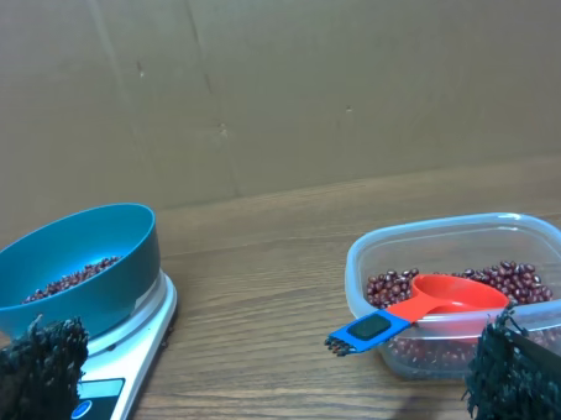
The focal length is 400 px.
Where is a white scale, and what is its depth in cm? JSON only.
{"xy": [122, 351], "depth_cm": 34.8}
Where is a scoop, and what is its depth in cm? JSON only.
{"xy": [447, 294], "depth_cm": 28.2}
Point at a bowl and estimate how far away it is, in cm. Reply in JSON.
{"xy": [109, 230], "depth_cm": 44.5}
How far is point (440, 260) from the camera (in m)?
0.34
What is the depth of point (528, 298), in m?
0.29
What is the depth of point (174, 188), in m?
0.67
